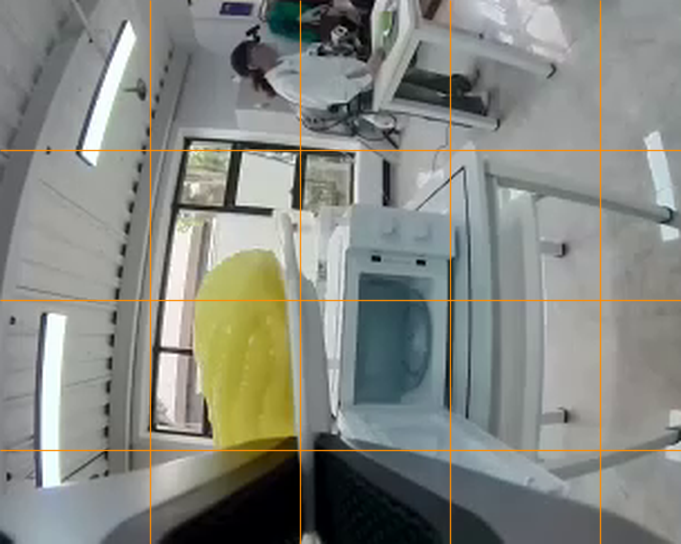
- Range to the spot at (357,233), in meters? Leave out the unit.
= 0.71
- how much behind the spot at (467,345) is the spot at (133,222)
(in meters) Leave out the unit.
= 2.65
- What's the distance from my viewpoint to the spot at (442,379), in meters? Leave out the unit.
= 0.72
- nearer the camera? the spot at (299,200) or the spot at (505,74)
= spot at (505,74)
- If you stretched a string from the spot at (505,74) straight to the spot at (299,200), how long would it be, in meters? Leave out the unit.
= 2.84
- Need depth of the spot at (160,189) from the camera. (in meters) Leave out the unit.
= 3.64
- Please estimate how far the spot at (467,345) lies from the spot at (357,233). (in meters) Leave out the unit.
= 0.33
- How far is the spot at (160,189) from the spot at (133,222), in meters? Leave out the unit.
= 0.55
